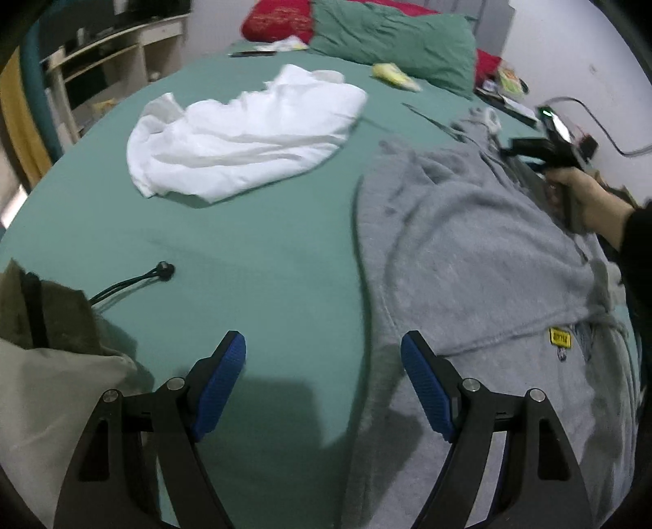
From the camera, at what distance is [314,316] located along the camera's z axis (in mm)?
163

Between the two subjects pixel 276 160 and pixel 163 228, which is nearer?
pixel 163 228

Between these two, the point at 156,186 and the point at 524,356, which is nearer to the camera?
the point at 524,356

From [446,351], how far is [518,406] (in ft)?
0.28

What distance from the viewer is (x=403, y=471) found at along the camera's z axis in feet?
0.34

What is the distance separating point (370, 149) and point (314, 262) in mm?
189

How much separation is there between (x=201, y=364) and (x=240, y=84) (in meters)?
0.55

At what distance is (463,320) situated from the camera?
0.15 metres

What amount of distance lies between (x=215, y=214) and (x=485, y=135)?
482mm

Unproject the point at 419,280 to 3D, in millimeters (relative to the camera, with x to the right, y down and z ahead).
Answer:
(65, 9, 165)

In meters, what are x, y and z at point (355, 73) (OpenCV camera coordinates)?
(0.086, -0.539, 0.540)

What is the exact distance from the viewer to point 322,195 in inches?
8.91

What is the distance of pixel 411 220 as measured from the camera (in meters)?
0.19

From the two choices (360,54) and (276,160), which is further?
(360,54)

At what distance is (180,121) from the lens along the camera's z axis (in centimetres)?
22.0

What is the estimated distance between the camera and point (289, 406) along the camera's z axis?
0.427 ft

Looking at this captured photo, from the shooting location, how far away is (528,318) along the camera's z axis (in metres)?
0.16

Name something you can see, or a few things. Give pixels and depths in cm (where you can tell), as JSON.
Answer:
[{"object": "black drawcord", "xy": [134, 280], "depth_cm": 14.8}, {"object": "grey hoodie", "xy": [481, 260]}, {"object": "crumpled white garment", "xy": [244, 133], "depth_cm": 20.8}, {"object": "green bed sheet", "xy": [252, 252], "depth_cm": 18.4}]
